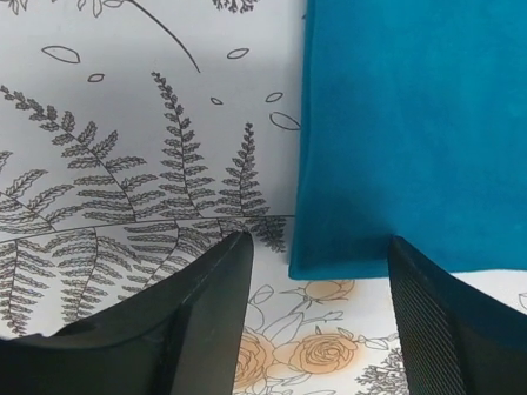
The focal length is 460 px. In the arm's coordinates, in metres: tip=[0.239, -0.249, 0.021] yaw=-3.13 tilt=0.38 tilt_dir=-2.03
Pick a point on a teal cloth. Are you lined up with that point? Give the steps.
Teal cloth: at (506, 73)
Spot straight below the gripper: (315, 242)
Error right in the image ≈ 0.052 m
Error up in the image ≈ 0.055 m
Image right, in the arm's axes = (cos(yaw), sin(yaw)) = (cos(-3.13), sin(-3.13)) = (-1.000, -0.012)
Image up, in the arm's axes = (-sin(yaw), cos(yaw)) = (0.012, -1.000)
Move = error right * image right + error up * image up = 0.052 * (-1.000, -0.012) + 0.055 * (0.012, -1.000) = (-0.051, -0.056) m
Target = tip + move = (0.239, -0.249) + (-0.051, -0.056) = (0.188, -0.305) m
Length of the move = sqrt((-0.051)^2 + (-0.056)^2) = 0.076 m
Lined up (within 0.02 m)? 0.076 >= 0.02, so no
